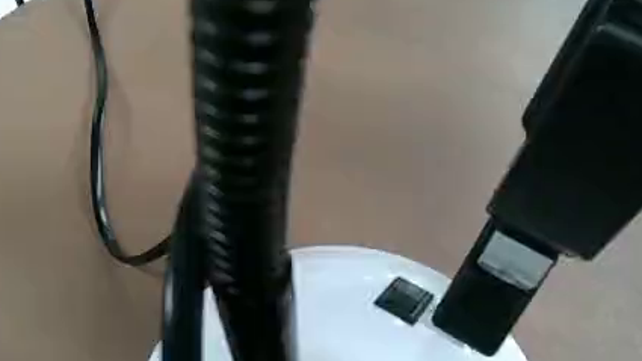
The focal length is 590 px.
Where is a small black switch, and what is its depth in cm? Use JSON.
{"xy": [404, 301], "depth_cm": 22.7}
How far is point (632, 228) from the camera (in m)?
0.275
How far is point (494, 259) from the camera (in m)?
0.147
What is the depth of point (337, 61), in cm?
34.5
